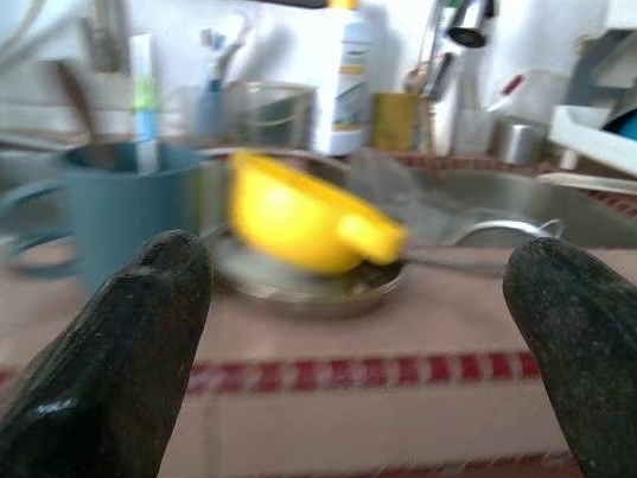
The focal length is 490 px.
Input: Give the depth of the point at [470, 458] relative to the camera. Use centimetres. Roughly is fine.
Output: around 30 centimetres
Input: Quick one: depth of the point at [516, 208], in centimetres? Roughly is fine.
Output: around 75 centimetres
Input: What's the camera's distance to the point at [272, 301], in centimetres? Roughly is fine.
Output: around 30 centimetres
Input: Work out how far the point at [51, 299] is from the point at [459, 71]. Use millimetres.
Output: around 629 millimetres
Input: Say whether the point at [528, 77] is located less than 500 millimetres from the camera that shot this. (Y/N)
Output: N
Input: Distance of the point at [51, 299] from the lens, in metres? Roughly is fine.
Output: around 0.30 metres
